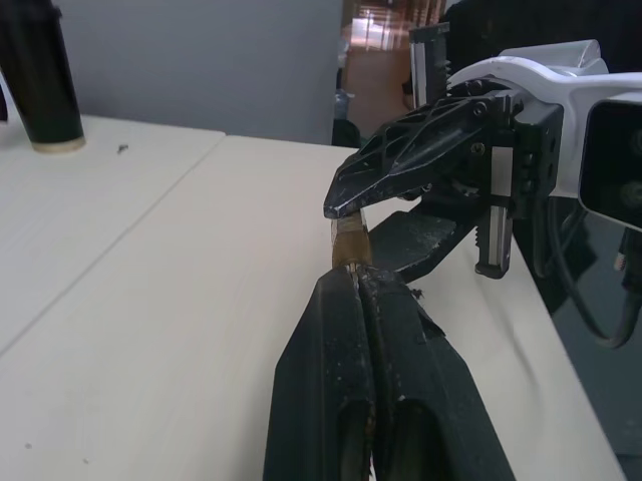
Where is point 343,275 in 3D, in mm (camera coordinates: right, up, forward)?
(5, -7, 89)

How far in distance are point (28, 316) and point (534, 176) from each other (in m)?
0.33

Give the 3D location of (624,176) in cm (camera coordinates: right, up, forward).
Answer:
(10.2, 2.2, 13.0)

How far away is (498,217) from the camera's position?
6.05 inches

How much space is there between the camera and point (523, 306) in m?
0.33

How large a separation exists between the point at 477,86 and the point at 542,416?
0.701 feet

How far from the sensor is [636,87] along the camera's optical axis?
12.8cm

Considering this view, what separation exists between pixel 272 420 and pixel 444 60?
0.13 meters

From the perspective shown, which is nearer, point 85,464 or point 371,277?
point 371,277

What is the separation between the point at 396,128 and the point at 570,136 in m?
0.07

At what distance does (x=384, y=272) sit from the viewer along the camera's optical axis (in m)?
0.09

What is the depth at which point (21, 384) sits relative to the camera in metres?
0.24

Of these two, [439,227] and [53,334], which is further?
[53,334]

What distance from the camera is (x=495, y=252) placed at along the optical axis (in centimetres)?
16.2

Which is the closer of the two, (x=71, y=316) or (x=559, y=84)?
(x=559, y=84)

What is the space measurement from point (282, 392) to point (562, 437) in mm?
250

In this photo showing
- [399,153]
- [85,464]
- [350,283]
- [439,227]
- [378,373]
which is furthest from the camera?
[85,464]

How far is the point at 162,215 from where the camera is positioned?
1.366 feet

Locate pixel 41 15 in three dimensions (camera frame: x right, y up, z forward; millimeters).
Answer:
(-330, 273, 465)

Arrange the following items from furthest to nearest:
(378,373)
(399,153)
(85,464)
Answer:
(85,464) > (399,153) > (378,373)

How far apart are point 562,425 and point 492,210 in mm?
177

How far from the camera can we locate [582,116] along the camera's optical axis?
13.9 centimetres

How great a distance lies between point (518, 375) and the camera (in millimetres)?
271
